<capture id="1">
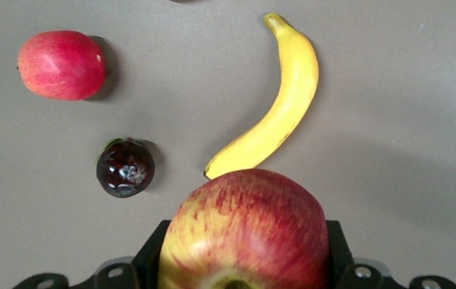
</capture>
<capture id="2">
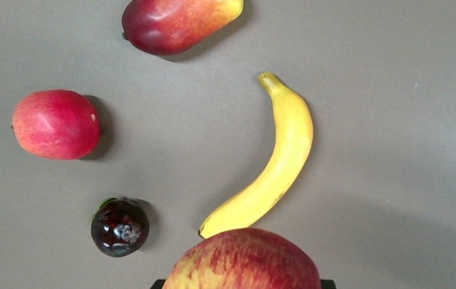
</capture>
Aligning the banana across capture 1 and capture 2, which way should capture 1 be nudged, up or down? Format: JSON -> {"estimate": "down"}
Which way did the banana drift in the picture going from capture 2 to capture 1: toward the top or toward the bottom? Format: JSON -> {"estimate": "toward the top"}
